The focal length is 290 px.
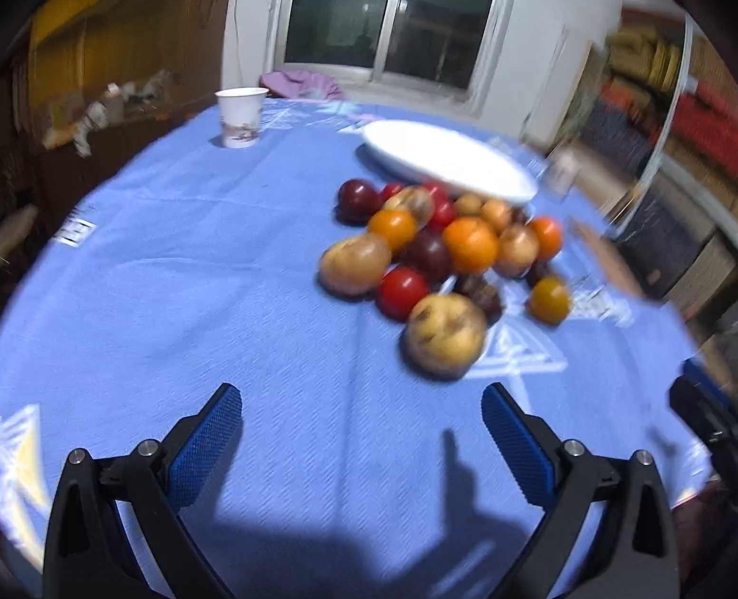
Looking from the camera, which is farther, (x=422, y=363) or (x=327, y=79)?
(x=327, y=79)

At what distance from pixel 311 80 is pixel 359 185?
111.7 centimetres

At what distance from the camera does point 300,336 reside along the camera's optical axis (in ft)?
0.53

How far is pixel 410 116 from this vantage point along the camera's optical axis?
24.16 inches

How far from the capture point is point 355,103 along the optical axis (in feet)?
2.00

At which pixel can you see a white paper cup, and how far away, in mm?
[242, 115], 310 mm

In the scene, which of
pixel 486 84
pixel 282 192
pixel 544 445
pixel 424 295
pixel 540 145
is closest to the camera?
pixel 544 445

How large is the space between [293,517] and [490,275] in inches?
9.08

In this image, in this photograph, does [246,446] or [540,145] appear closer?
[246,446]

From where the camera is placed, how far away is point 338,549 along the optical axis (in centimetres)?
9.0

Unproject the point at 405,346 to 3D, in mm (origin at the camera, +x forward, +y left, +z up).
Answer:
(171, -22, -27)

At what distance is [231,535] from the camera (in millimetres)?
83

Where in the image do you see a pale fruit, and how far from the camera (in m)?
[445, 334], 0.144 m

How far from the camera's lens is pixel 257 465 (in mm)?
110

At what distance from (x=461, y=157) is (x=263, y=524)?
1.722 feet

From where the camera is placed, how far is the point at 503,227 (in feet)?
0.88

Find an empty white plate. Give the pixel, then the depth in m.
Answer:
(446, 158), 0.418 m

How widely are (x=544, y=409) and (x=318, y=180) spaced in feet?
0.98

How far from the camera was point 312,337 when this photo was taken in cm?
16.3

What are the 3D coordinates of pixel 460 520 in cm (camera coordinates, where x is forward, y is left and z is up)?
(10.4, -4.4, -10.4)
